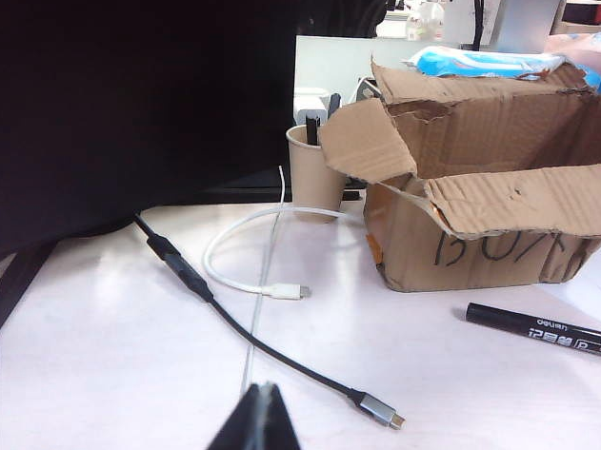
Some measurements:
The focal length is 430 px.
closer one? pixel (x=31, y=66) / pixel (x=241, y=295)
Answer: Pixel (x=31, y=66)
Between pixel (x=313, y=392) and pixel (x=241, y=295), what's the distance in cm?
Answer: Around 11.4cm
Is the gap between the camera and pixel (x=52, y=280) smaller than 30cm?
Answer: No
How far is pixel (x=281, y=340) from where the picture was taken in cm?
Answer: Around 32.3cm
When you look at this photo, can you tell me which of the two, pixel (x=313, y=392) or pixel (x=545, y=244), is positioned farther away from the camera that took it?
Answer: Pixel (x=545, y=244)
